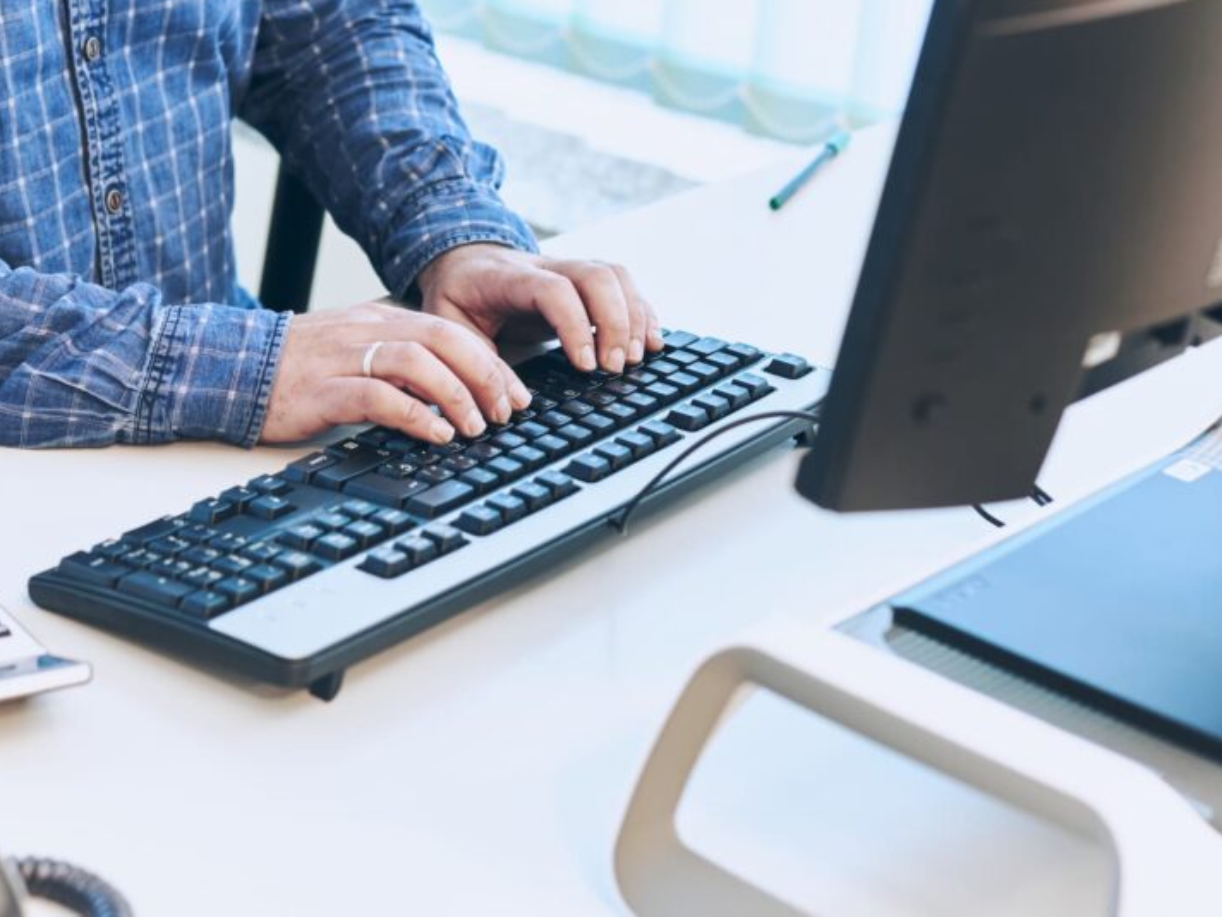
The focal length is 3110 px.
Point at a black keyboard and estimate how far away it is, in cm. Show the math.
Location: (426, 516)
Endpoints: (52, 608), (822, 375)
Size in the image = sqrt((822 - 52)^2 + (608 - 375)^2) = 804 px
True size ≈ 38.2 cm
Distance from the camera = focal length * true size / size in the image = 3110 * 38.2 / 804 = 147.8 cm
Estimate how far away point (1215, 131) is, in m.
1.249
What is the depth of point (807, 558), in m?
1.547
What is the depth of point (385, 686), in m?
1.403
